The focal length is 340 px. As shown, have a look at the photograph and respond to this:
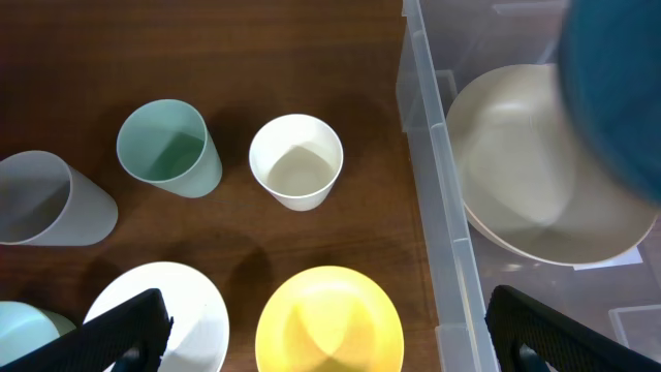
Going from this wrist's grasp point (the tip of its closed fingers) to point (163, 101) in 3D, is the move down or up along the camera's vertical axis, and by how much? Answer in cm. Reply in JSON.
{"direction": "up", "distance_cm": 10.8}

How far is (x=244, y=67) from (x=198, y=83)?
0.06 meters

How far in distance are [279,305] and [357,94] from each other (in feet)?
0.82

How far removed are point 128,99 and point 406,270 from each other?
0.37 metres

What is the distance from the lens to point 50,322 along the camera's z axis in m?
0.27

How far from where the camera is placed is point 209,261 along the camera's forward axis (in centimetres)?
33.2

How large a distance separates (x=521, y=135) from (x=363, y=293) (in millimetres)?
254

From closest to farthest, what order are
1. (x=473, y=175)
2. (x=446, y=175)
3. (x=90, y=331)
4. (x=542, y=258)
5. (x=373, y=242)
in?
(x=90, y=331) → (x=446, y=175) → (x=542, y=258) → (x=373, y=242) → (x=473, y=175)

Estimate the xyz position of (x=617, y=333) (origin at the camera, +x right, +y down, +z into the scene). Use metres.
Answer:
(0.272, 0.139, 0.316)

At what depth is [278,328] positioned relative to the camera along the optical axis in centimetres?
29.5

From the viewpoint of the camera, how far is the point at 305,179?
356 millimetres

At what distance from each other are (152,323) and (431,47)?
1.189ft

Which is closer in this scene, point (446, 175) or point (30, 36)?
point (446, 175)

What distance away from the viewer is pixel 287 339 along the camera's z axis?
11.98 inches

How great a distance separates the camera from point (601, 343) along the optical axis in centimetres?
6.2

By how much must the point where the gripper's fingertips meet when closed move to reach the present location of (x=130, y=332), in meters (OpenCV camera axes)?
(-0.046, 0.000, -0.017)

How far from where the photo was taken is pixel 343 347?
1.008ft

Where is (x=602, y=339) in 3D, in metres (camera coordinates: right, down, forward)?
(0.052, 0.029, 0.064)

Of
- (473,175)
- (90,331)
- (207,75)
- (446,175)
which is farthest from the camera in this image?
(207,75)

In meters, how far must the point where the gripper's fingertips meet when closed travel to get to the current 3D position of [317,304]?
0.23

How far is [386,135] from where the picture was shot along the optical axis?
38.0 centimetres

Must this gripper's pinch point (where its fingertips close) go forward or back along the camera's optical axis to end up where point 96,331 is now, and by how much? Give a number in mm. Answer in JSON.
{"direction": "back", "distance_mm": 27}

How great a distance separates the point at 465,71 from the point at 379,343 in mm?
315

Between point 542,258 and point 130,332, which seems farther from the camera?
point 542,258

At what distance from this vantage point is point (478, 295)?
0.20m

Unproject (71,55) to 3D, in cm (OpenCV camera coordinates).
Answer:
(-31.9, -16.1, 40.7)

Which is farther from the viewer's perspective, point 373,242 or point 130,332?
point 373,242
